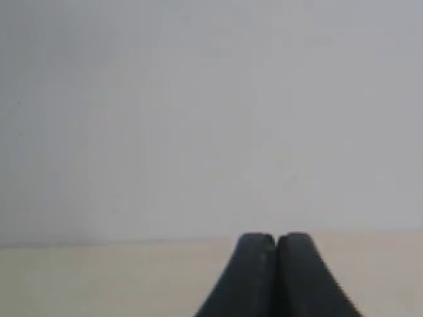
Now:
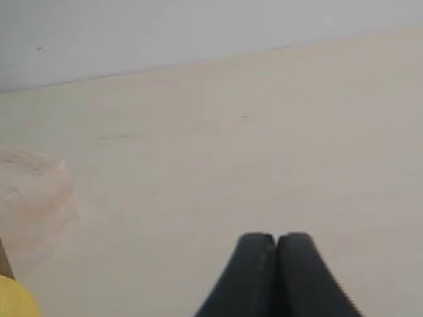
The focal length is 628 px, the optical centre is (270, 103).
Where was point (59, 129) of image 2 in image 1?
[125, 297]
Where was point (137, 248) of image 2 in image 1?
out of view
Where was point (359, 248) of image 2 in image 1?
out of view
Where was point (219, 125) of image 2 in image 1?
out of view
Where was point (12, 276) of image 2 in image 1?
out of view
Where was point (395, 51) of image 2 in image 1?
out of view
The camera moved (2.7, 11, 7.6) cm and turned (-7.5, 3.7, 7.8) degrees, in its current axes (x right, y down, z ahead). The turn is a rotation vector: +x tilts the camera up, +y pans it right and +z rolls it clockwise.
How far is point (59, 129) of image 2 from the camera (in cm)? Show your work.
In image 1: (125, 297)
Lens distortion: small
Corrected for the turn = (125, 297) rotated by (7.5, -3.7, -7.8) degrees = (109, 233)
Shift in y = 233 - 129 = 104 px
Pixels from centre = 233 - 103 = 130 px
Depth = (focal length · move down - pixels from centre · move ahead) / shift = (628 · 11 - 130 · 7.6) / 104 = (6908 - 988) / 104 = 5920 / 104 = 56.9 cm
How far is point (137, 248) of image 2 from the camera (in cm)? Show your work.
In image 1: out of view, so can't triangulate
Depth by eye ≈ 42.1 cm
